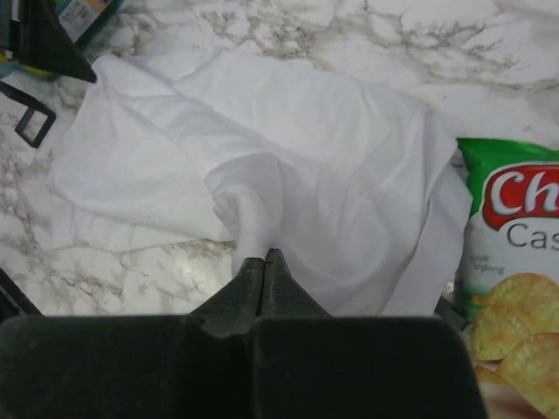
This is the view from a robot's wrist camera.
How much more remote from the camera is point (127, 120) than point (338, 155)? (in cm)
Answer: 11.6
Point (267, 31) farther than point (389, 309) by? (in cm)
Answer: 21.0
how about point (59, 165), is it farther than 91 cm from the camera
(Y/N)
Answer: N
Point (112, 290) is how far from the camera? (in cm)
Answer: 49.7
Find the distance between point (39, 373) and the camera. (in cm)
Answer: 3.1
